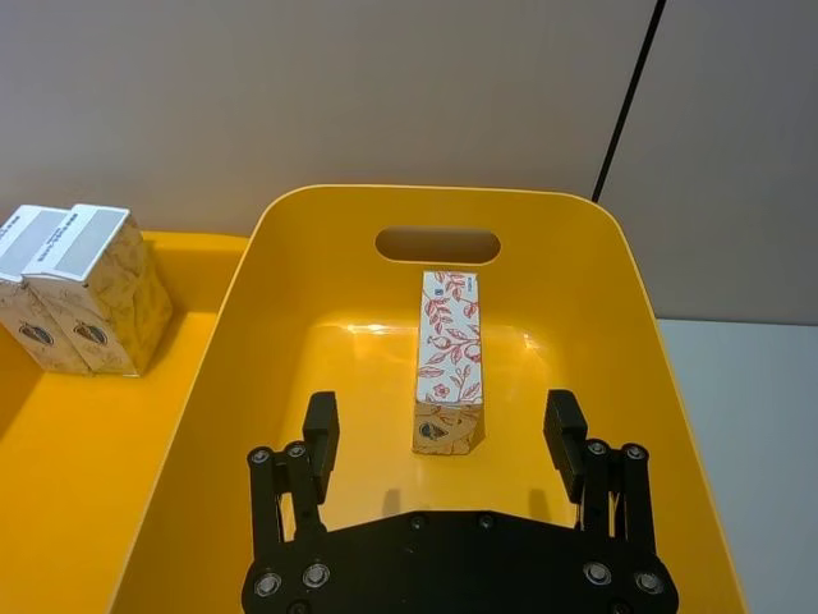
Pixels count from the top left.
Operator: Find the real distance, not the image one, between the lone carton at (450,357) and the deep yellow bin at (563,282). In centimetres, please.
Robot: About 10.2 cm.
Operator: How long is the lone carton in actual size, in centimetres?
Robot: About 11.5 cm.
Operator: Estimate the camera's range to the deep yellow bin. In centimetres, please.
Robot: About 33.1 cm.
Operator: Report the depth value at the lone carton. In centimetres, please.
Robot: About 28.3 cm.
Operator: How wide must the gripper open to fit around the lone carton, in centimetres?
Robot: About 3.6 cm.
